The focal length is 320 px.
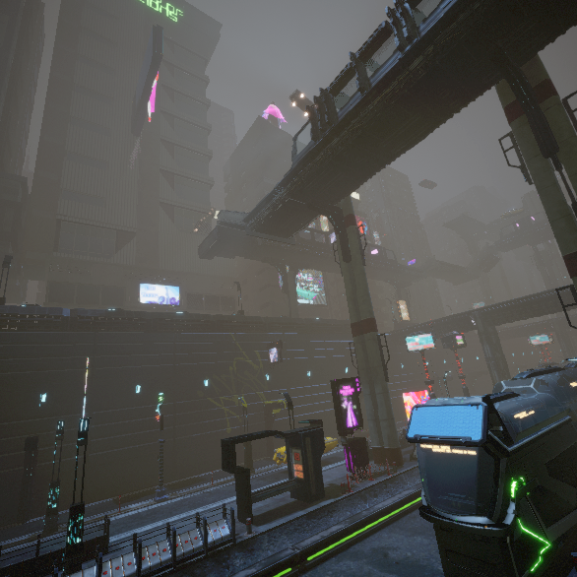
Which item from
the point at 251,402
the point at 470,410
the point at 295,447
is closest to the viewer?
the point at 470,410

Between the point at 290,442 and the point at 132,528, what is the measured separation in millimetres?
9003

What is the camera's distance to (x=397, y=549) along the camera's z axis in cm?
1297

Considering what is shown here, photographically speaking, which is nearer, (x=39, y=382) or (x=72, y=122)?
(x=39, y=382)

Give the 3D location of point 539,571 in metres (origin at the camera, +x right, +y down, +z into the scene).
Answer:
(7.18, 8.10, 8.76)

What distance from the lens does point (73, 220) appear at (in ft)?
135

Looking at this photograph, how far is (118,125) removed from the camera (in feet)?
161

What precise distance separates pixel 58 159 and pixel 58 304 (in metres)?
22.4

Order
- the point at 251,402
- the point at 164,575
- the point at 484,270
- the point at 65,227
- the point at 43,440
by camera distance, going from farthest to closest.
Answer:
1. the point at 484,270
2. the point at 65,227
3. the point at 251,402
4. the point at 43,440
5. the point at 164,575

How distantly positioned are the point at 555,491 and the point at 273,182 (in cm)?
5800

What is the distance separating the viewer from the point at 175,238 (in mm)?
48490

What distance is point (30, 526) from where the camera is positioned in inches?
745

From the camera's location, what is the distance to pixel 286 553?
12435 millimetres

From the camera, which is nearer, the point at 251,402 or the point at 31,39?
the point at 251,402

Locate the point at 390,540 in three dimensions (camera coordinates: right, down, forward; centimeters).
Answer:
(456, 1119, 1383)

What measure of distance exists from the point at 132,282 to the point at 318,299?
28948mm

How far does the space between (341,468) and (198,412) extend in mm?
13025

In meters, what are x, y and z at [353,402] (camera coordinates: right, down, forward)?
(4.45, 7.67, 21.07)

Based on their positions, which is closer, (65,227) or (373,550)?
(373,550)

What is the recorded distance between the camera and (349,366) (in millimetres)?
40104

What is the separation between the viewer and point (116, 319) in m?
27.2

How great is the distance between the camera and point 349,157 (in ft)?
69.6

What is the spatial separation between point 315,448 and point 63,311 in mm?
21980
